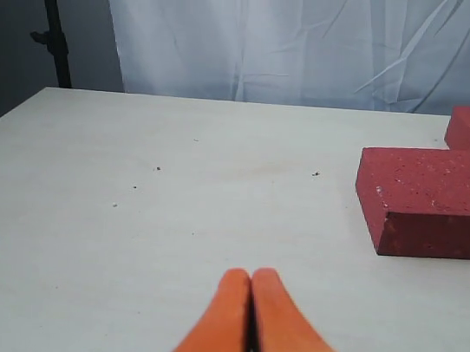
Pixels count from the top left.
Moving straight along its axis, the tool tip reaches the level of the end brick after 24.9 centimetres.
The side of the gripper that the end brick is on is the right.
